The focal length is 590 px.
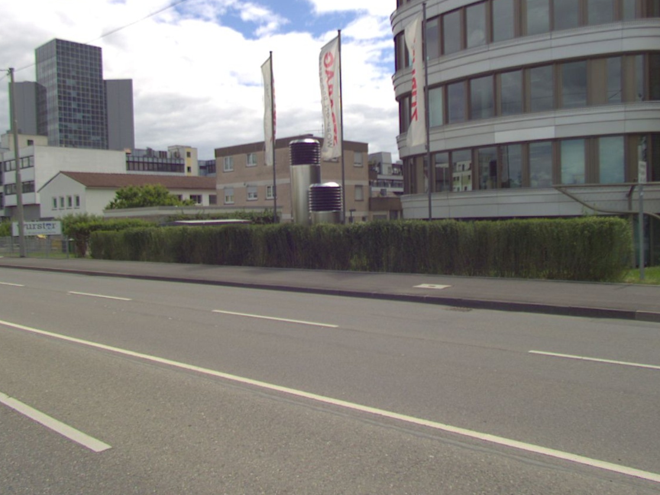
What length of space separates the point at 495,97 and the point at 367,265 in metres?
15.6

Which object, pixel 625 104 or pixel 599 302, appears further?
pixel 625 104

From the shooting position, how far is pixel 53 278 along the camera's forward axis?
65.9 ft

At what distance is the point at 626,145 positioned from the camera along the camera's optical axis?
27.1 m

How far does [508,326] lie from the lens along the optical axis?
9071 millimetres

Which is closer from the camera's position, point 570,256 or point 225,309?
point 225,309

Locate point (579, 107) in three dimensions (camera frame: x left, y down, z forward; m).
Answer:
(-11.21, -6.16, 27.09)

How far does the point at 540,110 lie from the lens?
27.8 metres

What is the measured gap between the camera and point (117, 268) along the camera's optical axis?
22.1 metres

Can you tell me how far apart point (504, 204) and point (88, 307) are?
883 inches

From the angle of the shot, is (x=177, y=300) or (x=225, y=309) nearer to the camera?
(x=225, y=309)

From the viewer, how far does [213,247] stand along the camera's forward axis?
22090 mm

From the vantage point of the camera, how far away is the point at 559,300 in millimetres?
10748

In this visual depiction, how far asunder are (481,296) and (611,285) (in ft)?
8.91

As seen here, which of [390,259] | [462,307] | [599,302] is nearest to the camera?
[599,302]

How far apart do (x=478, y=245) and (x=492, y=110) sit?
16103 millimetres

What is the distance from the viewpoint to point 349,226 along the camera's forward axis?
58.1 ft

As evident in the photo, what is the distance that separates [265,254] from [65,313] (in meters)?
10.1

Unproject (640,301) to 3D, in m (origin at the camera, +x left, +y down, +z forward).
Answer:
(-5.21, 0.88, 10.30)

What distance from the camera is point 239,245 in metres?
21.1

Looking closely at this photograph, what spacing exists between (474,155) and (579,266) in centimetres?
1756

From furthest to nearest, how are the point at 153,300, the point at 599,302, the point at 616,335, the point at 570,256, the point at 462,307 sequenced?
the point at 570,256, the point at 153,300, the point at 462,307, the point at 599,302, the point at 616,335

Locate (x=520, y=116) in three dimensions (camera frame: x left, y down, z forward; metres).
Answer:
(-9.00, -6.06, 28.34)
